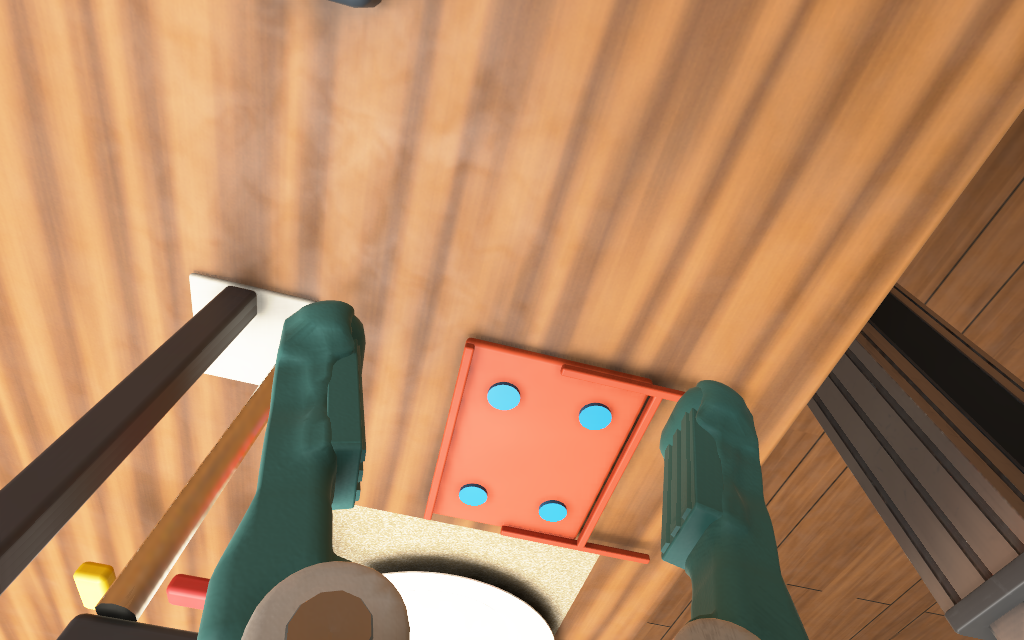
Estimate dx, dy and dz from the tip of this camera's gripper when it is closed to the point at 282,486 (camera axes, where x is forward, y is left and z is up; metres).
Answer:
(-0.049, 0.035, -0.010)

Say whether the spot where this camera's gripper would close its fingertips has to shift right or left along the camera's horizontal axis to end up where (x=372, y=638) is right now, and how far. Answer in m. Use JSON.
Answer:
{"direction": "left", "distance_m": 0.018}

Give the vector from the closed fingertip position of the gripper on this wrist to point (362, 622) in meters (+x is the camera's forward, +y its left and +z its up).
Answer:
(-0.064, 0.019, -0.021)

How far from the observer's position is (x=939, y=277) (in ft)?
4.01

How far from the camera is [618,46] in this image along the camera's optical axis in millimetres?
305

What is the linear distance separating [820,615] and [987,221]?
1.60 metres

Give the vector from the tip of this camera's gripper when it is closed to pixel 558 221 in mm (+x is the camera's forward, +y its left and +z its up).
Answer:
(242, -31, 84)

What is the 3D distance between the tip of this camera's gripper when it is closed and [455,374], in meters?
0.32

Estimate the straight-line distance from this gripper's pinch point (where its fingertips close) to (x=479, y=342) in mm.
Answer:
293

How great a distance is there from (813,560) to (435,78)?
210.6 centimetres

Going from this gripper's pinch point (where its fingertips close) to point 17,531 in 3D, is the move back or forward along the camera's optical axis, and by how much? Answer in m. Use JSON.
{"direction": "forward", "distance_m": 0.096}

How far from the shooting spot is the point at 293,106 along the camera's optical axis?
0.33 m

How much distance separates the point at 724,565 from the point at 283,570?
0.07 metres

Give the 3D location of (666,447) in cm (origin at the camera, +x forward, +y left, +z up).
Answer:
(12.1, -3.6, -3.0)

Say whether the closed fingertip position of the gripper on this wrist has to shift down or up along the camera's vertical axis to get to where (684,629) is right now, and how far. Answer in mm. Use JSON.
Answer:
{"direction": "down", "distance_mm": 27}

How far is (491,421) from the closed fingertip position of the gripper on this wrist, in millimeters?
341

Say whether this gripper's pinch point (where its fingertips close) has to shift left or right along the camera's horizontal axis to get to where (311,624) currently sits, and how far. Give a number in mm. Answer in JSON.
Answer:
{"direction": "left", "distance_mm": 24}

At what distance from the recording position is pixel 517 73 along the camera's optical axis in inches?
12.41

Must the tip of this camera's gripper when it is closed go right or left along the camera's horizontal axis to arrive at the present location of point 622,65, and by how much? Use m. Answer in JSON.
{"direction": "right", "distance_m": 0.065}

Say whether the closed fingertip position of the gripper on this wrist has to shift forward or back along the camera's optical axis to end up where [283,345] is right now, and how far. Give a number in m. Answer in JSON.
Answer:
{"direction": "back", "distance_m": 0.025}
